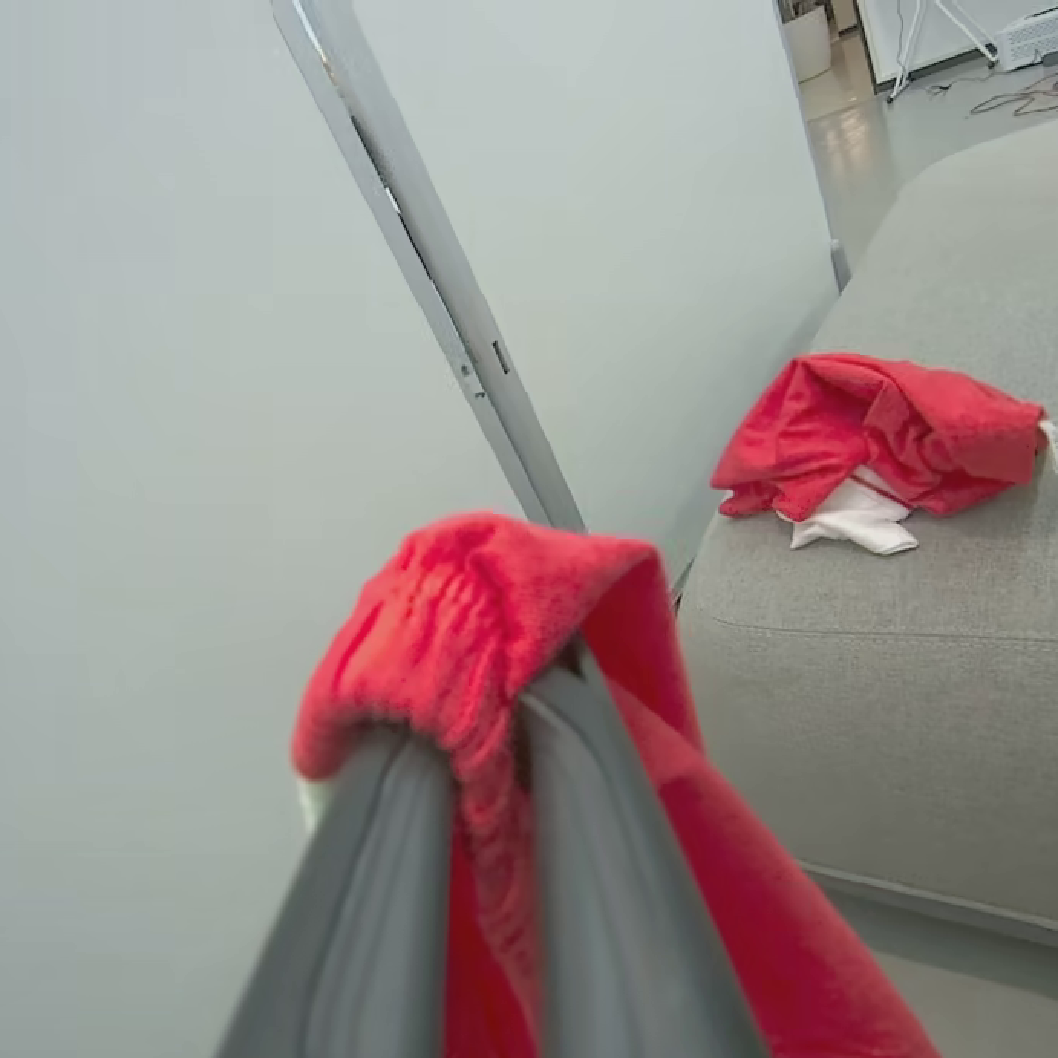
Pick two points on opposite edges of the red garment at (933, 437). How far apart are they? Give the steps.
True size ≈ 19.9 cm
Opposite edges: (732, 437), (1043, 437)
Size in pixels = 1043 - 732 = 311 px
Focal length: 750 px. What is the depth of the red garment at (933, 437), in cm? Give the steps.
Distance = focal length × true size / size in pixels = 750 × 19.9 / 311 = 48.0 cm
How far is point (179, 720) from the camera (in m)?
0.528
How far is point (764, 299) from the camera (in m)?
1.222
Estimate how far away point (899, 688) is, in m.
0.447
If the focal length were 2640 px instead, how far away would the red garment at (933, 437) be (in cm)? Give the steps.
Distance = focal length × true size / size in pixels = 2640 × 19.9 / 311 = 168.9 cm
